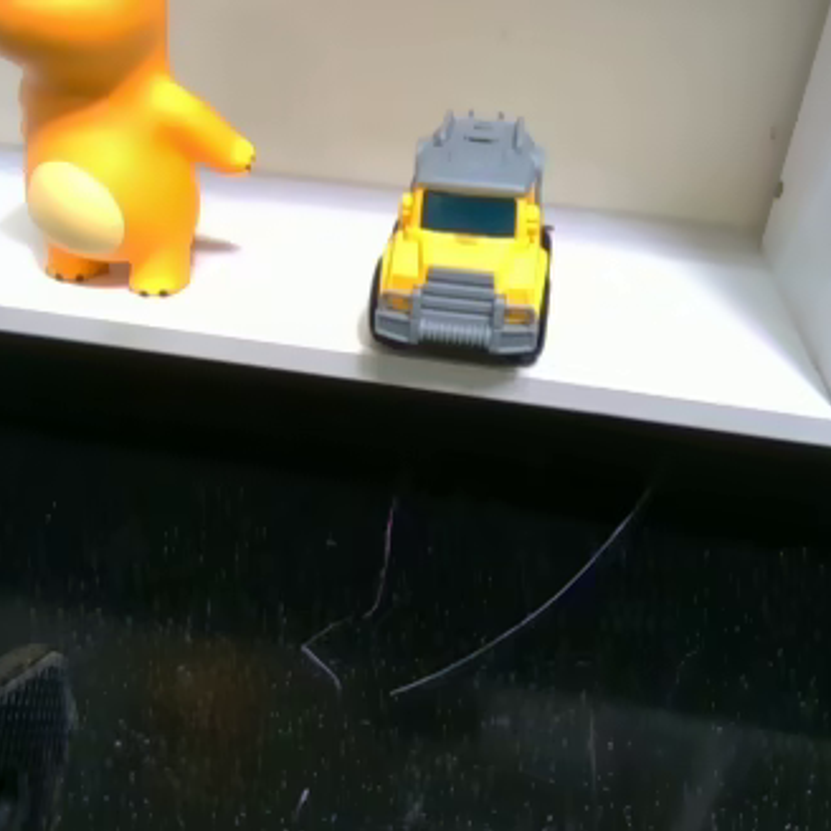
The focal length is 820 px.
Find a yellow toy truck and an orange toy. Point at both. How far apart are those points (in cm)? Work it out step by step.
Yellow toy truck: pixel (464, 267), depth ≈ 27.1 cm
Orange toy: pixel (120, 130), depth ≈ 29.8 cm
Offset in the image plane ≈ 13.6 cm
Depth offset = 29.8 - 27.1 = 2.7 cm
Total distance = √(offset in the image plane² + depth offset²) = √(13.6² + 2.7²) = 13.9 cm
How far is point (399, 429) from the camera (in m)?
0.431
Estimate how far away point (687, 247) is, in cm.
41.0
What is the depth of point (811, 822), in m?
0.259
